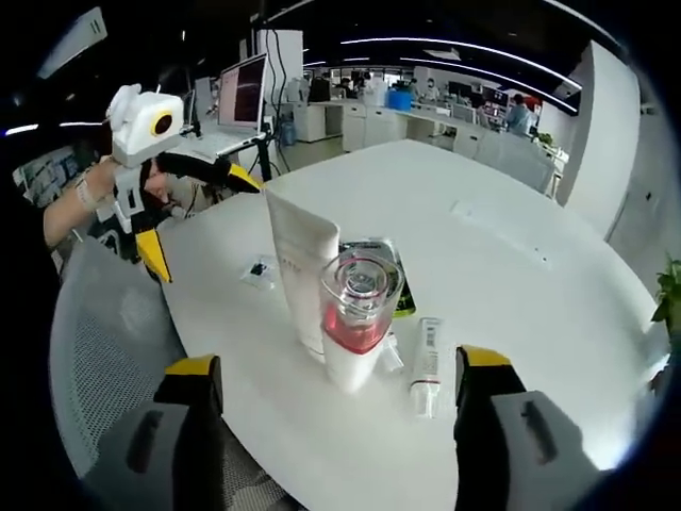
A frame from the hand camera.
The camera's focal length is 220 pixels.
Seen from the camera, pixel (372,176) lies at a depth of 60.4 centimeters.
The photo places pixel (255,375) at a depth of 21.4 centimeters.
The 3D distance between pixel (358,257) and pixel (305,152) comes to 326.8 centimeters.
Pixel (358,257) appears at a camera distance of 12.0 centimeters.
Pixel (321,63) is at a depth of 382.1 centimeters.
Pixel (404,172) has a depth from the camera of 63.1 centimeters.
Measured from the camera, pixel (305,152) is 299.5 centimeters away.
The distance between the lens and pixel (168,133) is 15.1 centimeters.
